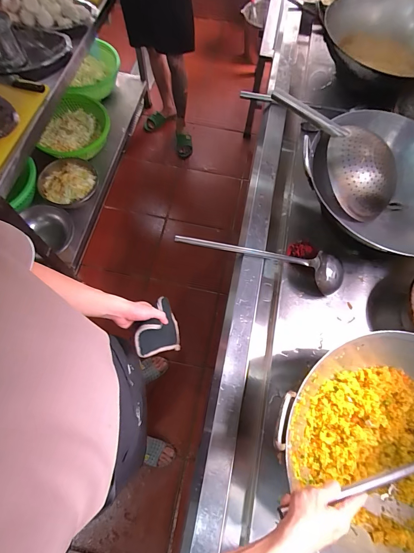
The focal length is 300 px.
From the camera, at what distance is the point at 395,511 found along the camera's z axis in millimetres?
656

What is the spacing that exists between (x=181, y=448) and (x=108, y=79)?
2.09 meters

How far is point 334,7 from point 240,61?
129.5 cm

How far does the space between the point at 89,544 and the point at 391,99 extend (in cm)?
217.4

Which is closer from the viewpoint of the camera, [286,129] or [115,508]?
[286,129]

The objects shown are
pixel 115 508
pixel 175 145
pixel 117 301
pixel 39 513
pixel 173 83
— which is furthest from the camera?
pixel 175 145

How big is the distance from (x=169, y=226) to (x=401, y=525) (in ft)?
5.11

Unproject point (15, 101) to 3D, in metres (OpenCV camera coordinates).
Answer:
(-0.643, -0.586, 1.001)

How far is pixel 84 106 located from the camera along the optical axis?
1.63 metres

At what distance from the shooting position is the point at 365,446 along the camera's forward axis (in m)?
0.65

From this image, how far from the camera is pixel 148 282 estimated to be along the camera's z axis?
1.70 metres

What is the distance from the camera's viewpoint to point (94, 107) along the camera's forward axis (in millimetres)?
1623

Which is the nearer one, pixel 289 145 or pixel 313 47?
pixel 289 145

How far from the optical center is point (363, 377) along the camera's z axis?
2.327ft

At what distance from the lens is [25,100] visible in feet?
3.31

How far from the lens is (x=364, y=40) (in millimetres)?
1193

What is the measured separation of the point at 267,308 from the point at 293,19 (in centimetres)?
131.6

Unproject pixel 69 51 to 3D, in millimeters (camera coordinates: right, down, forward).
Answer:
(-516, -845, 1120)

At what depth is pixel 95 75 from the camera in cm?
175.9

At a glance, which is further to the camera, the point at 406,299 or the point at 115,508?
the point at 115,508

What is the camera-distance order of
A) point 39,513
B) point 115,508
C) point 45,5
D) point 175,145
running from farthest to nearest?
1. point 175,145
2. point 115,508
3. point 45,5
4. point 39,513

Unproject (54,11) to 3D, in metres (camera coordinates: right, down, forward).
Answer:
(-0.563, -0.977, 1.100)

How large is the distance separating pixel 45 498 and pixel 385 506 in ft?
2.37
